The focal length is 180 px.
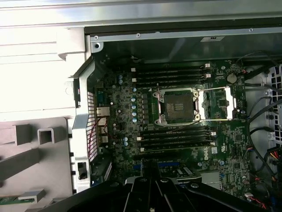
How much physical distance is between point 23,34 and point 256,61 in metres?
0.503

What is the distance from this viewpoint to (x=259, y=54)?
1.097ft

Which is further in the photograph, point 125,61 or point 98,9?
point 98,9

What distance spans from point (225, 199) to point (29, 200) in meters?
0.381

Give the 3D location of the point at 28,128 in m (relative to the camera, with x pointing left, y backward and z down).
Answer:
(0.231, -0.357, 0.038)

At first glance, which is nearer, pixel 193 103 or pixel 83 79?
pixel 83 79

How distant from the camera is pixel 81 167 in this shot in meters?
0.204

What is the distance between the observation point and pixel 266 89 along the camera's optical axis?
375 mm

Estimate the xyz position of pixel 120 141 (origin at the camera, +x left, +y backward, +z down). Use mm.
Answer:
(40, -353, 64)

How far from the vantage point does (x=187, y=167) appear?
1.092 ft

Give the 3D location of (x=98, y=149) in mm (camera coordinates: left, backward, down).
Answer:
(77, -323, 73)

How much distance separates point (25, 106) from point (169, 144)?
1.029 feet

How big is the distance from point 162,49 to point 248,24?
0.111 metres

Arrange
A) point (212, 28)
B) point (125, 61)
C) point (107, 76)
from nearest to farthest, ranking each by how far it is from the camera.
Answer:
point (212, 28) < point (125, 61) < point (107, 76)

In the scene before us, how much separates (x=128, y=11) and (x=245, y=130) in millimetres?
353

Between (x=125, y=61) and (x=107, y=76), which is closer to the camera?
(x=125, y=61)

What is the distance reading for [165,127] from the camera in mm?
356

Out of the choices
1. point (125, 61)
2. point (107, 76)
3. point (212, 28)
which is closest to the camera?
point (212, 28)

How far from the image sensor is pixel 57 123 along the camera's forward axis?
0.366 meters

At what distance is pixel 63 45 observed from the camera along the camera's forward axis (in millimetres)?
205

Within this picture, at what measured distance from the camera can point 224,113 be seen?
0.361 meters

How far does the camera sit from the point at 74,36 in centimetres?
20.3

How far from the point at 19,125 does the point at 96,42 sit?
0.249 meters
